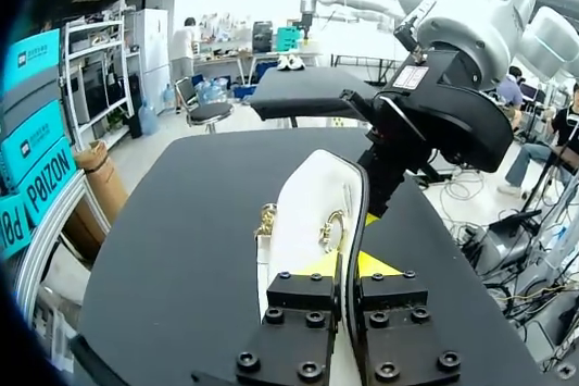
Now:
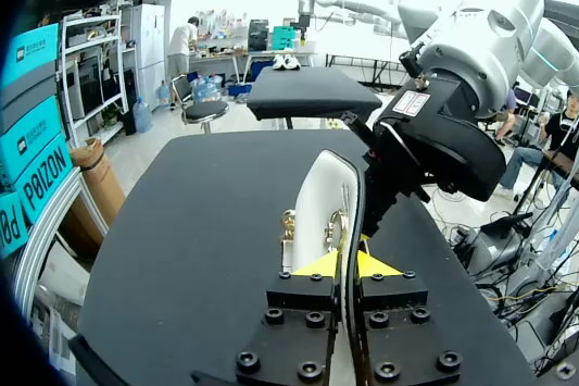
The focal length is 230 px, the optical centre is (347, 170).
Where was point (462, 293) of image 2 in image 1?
[467, 292]
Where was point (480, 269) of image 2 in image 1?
[489, 268]
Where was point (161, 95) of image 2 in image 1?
[166, 98]
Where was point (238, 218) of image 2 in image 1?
[238, 217]
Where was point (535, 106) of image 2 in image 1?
[541, 101]
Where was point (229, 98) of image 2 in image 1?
[235, 100]
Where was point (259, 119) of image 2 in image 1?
[263, 119]
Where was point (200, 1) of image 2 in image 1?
[203, 4]
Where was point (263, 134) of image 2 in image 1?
[266, 133]
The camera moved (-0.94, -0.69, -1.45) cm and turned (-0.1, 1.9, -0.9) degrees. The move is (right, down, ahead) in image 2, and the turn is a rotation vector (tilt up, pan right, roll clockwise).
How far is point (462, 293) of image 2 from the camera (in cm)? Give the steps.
Match in image 1: (467, 292)
Lens distortion: too large to triangulate
Depth by eye ≈ 29.5 cm
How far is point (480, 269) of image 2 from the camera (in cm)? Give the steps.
Match in image 1: (489, 268)
Lens distortion: too large to triangulate
Depth by eye ≈ 94.3 cm
